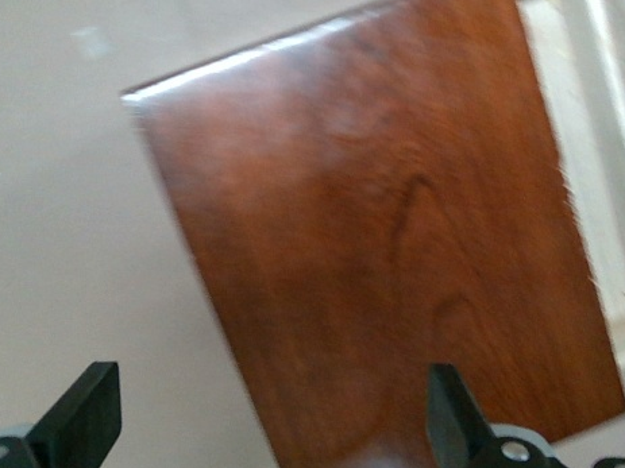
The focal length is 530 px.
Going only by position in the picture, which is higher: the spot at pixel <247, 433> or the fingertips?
The fingertips
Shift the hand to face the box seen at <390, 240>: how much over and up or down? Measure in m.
Right 0.066 m, then up 0.004 m
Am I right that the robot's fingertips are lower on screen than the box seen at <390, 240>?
Yes
